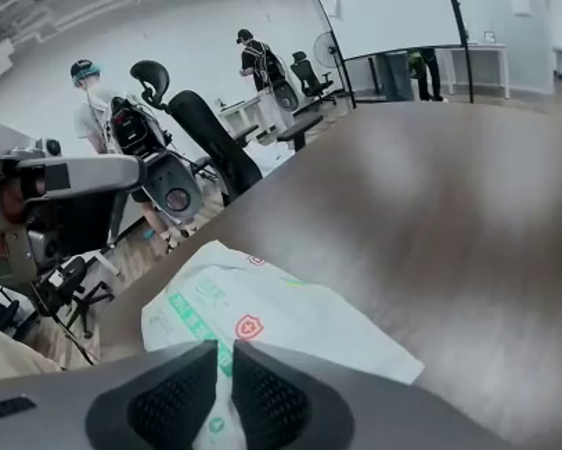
<question>camera to the surface at (75, 272) distance pls</question>
<answer>3.8 ft</answer>
<question>At what distance from the camera does the surface at (123, 269) appear?</question>
<answer>5.8 ft</answer>
<question>how about the pack @ (263, 315), is it farther than 0.5 ft from the camera
Write 1 for yes and 0 for no.</question>
<answer>0</answer>
<question>Would the surface at (281, 87) be farther from the viewpoint than the surface at (417, 201)? Write 1 for yes and 0 for no.</question>
<answer>1</answer>
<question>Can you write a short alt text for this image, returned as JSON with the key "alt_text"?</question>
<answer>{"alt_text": "Gripper above a white packet with green and red printing on a brown table, with people and office chairs in the background"}</answer>
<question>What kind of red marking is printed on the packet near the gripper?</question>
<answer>A shield-shaped emblem</answer>
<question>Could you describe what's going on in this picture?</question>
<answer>A dark two-fingered gripper reaches toward a white packet with green and red printing that lies on a brown tabletop. Behind the table is a bright office-like room with black chairs, a fan and a few people standing, two of them wearing caps and dark gear on their backs.</answer>
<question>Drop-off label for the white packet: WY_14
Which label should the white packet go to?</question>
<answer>The white packet should go to WY_14.</answer>
